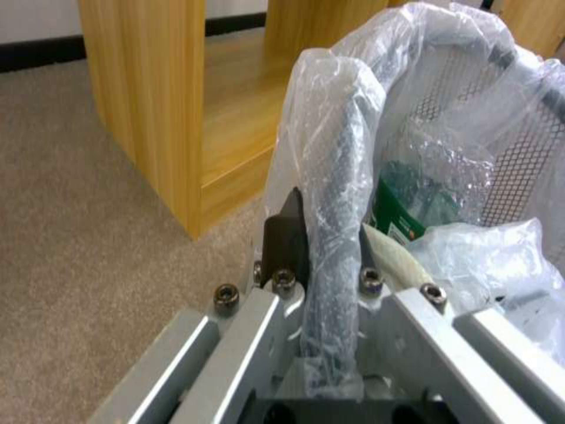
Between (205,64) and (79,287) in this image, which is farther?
(205,64)

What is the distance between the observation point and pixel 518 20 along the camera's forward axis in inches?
44.14

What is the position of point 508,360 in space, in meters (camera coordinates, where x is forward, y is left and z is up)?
(0.070, -0.055, -0.027)

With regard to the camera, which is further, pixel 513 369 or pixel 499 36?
pixel 499 36

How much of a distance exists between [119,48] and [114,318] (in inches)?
13.47

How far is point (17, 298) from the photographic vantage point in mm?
415

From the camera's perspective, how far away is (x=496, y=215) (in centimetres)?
19.6

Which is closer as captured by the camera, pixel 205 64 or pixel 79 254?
pixel 79 254

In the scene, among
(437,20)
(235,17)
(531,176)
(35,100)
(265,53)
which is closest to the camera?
(437,20)

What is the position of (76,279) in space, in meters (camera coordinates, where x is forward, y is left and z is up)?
(0.449, 0.325, -0.077)

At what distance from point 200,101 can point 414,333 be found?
0.40 meters

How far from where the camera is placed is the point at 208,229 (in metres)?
0.56

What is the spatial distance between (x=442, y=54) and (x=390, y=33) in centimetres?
3.9

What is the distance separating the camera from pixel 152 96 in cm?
47.2

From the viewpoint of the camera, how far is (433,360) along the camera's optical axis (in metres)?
0.07

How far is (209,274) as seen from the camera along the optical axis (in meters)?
0.51

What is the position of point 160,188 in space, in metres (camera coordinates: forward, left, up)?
(0.564, 0.239, 0.038)

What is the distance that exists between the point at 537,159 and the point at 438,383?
6.44 inches

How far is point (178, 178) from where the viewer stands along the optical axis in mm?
503

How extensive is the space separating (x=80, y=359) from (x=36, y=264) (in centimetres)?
15.9

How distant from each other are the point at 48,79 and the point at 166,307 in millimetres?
635

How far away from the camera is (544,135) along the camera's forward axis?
16.4 centimetres

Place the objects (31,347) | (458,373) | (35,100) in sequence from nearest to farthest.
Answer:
(458,373) < (31,347) < (35,100)
